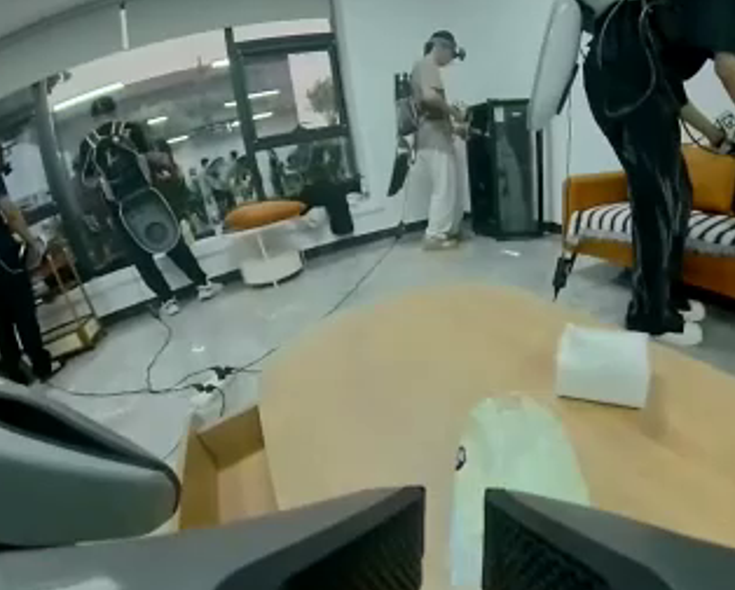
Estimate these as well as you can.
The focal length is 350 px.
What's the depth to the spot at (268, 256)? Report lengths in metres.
2.513m.
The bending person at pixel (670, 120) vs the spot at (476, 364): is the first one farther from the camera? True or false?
True.
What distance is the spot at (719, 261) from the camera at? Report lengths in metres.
0.827m.
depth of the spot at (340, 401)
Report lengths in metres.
0.426m.
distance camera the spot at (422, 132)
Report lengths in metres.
2.162m.
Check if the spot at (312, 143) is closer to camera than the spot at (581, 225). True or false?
False.
